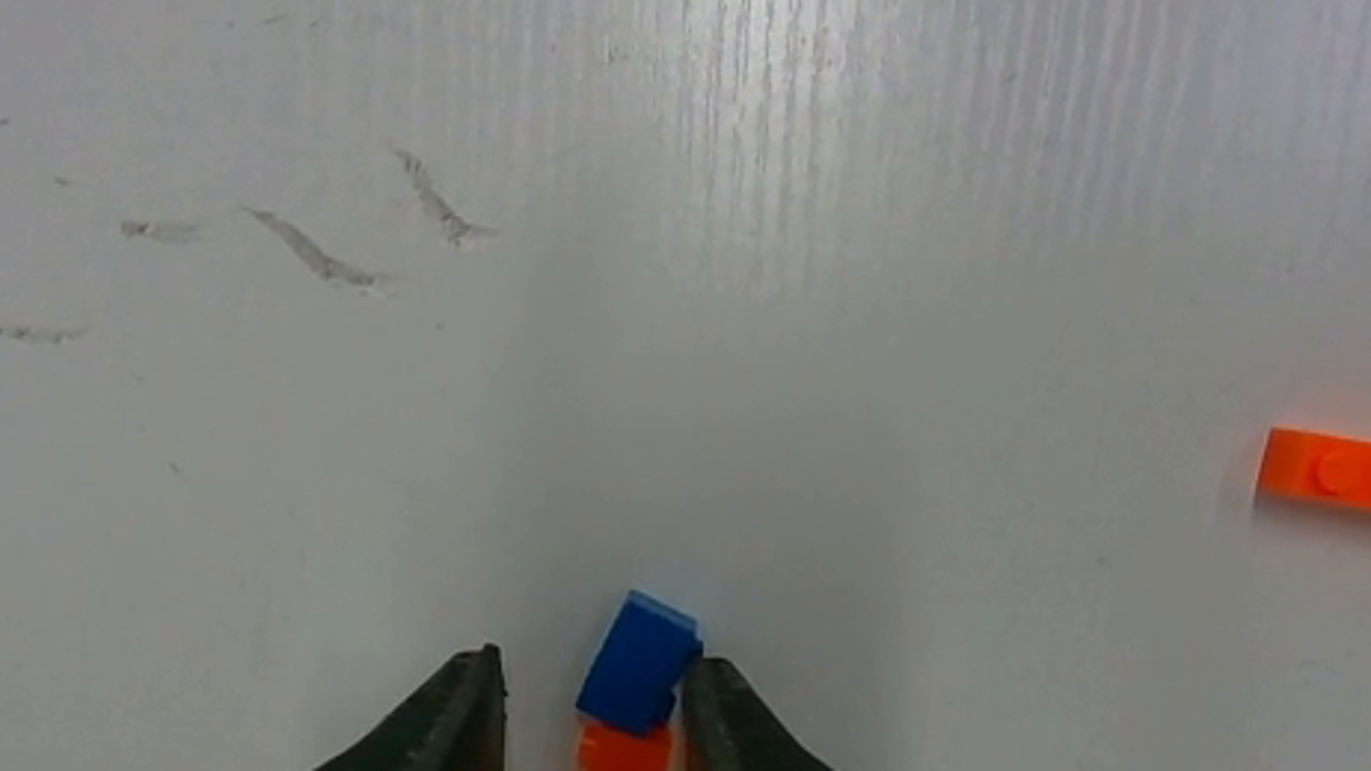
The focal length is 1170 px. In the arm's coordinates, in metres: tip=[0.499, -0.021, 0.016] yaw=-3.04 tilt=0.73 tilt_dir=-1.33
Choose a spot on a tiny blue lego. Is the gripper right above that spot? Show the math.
Tiny blue lego: pixel (648, 647)
Going straight down, the gripper lands at: (591, 688)
Offset right in the picture ≈ 0.008 m
Offset up in the picture ≈ 0.005 m
Picture right, in the arm's axes = (cos(yaw), sin(yaw)) = (cos(-3.04), sin(-3.04)) = (-0.995, -0.101)
Picture up, in the arm's axes = (-sin(yaw), cos(yaw)) = (0.101, -0.995)
Move = offset right * picture right + offset up * picture up = 0.008 * (-0.995, -0.101) + 0.005 * (0.101, -0.995) = (-0.007, -0.006) m
Goal = tip + move = (0.499, -0.021) + (-0.007, -0.006) = (0.492, -0.027) m
Length of the move = sqrt((-0.007)^2 + (-0.006)^2) = 0.009 m
Lined up (within 0.02 m)? 0.009 < 0.02, so yes
